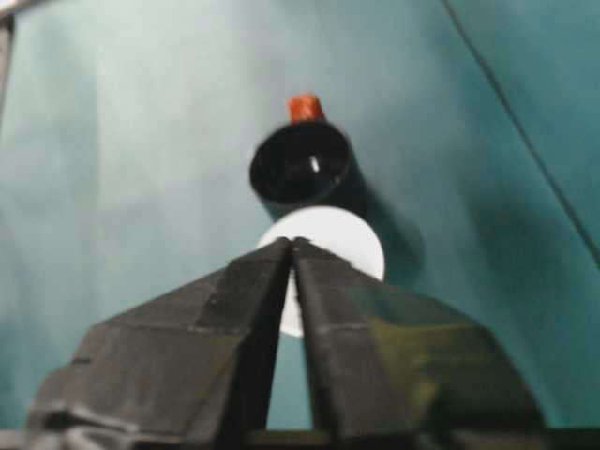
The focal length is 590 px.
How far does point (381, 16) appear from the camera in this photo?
52.4 cm

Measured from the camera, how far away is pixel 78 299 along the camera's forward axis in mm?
455

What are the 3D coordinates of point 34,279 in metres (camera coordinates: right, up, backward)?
(-0.229, -0.023, -0.481)

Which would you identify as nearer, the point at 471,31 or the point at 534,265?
the point at 534,265

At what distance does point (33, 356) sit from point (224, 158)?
21.4 cm

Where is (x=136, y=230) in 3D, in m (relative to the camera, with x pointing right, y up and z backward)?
(-0.142, 0.018, -0.474)

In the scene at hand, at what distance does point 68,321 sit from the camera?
1.468 feet

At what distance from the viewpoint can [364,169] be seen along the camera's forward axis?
43.9cm

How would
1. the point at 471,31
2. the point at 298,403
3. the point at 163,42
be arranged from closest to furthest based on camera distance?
the point at 298,403 → the point at 471,31 → the point at 163,42

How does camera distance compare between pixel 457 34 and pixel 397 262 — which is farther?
pixel 457 34

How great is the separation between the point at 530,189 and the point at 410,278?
101 mm

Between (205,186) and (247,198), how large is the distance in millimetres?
43

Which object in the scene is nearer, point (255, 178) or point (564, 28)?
point (255, 178)

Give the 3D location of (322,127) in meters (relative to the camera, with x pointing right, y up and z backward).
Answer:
(0.007, 0.083, -0.392)

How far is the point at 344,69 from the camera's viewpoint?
1.641 feet

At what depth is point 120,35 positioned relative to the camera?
63.1 cm

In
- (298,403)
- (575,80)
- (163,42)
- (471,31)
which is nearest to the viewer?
(298,403)

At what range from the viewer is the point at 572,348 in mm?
332

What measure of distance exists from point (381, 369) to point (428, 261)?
1.088 feet

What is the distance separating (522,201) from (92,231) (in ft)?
1.112

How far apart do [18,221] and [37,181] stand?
4.5 centimetres

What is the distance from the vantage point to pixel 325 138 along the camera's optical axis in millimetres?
398

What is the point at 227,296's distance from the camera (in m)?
0.080
